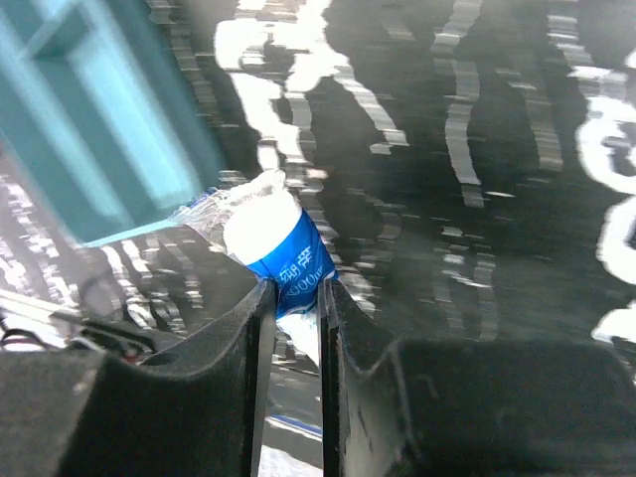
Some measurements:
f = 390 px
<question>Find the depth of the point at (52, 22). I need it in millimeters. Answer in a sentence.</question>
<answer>From the lens, the point at (52, 22) is about 185 millimeters away.</answer>
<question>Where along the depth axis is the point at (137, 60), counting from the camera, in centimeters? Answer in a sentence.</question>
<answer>The estimated depth of the point at (137, 60) from the camera is 17.2 centimeters.</answer>
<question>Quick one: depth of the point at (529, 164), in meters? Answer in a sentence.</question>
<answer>From the lens, the point at (529, 164) is about 0.138 meters away.</answer>
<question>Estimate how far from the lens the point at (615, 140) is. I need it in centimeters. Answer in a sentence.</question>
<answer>The camera sees the point at (615, 140) at a depth of 12.3 centimeters.</answer>
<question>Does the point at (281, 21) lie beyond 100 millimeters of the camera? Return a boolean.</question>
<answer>True</answer>
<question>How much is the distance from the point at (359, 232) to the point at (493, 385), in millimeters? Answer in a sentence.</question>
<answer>Measured point to point, the point at (359, 232) and the point at (493, 385) are 159 millimeters apart.</answer>
